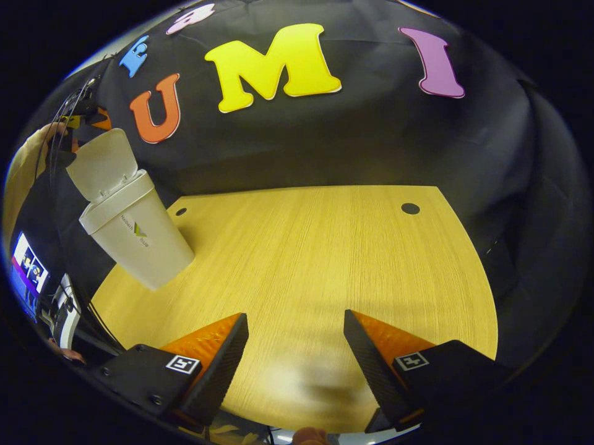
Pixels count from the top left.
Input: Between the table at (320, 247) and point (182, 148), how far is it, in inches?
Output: About 23.9in.
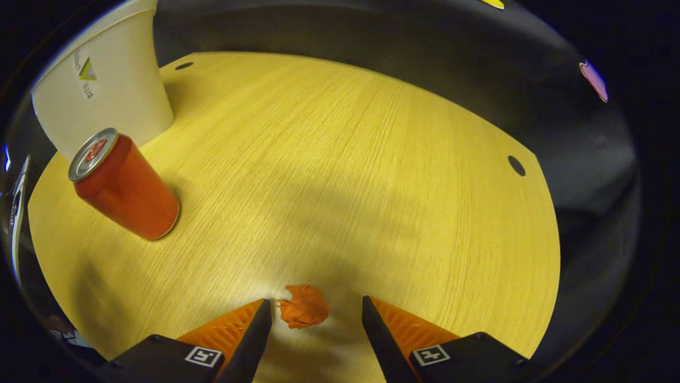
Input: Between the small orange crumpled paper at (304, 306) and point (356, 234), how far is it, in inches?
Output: About 3.4in.
